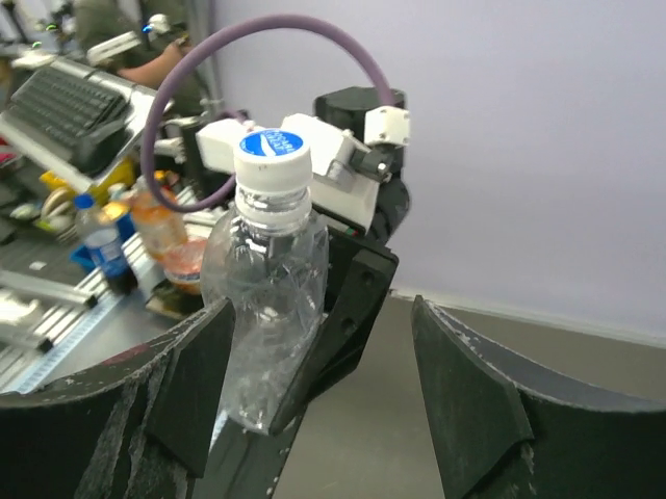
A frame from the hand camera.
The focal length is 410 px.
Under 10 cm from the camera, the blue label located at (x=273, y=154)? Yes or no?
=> no
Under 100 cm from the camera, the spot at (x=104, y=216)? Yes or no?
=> yes
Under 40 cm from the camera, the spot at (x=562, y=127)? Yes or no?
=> no
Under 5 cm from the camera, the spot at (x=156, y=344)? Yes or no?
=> no
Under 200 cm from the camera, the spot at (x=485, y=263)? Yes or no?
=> yes
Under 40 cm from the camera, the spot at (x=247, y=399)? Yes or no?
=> yes
